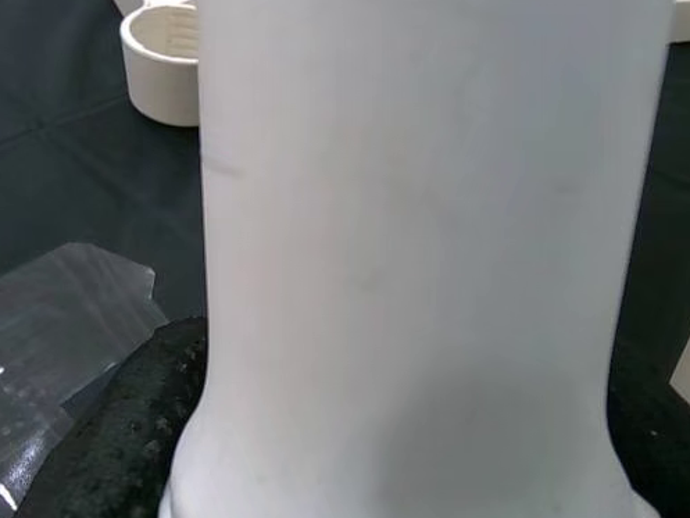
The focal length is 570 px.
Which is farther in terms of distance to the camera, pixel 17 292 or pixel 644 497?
pixel 17 292

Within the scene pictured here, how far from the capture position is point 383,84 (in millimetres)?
53

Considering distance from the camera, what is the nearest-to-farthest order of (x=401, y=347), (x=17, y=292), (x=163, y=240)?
(x=401, y=347), (x=17, y=292), (x=163, y=240)

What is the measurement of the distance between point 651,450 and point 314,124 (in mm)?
52

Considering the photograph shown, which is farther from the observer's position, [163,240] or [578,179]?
[163,240]

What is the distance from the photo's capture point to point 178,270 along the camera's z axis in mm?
207

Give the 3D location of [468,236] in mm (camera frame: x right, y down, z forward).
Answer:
(12, -2, 56)

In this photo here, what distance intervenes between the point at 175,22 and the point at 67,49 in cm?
6.4

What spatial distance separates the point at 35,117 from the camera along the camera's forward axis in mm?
249

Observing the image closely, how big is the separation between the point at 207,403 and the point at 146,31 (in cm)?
25.1

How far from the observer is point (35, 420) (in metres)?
0.16

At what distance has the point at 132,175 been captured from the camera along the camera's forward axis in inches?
9.31

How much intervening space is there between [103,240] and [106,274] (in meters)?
0.02

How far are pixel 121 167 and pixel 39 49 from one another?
3.89 inches

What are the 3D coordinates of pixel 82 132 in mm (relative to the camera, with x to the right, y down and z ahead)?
(-116, -56, 249)

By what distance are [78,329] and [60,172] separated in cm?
8.0

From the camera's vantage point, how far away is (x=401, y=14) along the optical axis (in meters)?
0.05

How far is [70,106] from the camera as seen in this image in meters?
0.26

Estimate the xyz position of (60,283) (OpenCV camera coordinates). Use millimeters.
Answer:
(-99, 9, 194)

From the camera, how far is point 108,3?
1.055ft

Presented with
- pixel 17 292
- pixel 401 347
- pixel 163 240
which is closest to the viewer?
pixel 401 347

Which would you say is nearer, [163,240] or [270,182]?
[270,182]

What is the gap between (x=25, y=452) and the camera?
155 mm
